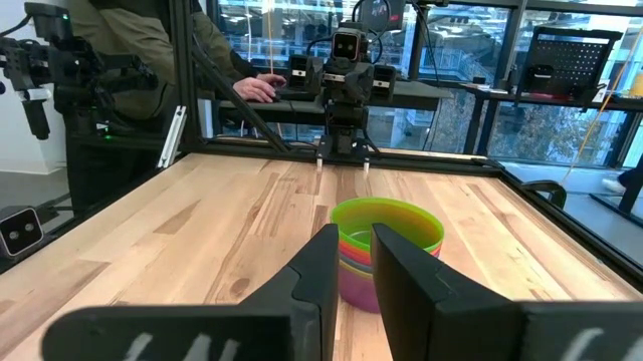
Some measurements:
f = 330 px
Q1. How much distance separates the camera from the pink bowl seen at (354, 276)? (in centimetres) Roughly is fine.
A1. 31 cm.

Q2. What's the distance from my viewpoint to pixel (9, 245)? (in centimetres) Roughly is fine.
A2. 35 cm.

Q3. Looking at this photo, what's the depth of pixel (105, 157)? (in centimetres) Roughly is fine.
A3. 86 cm.

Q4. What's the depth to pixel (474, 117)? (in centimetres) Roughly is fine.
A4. 263 cm.

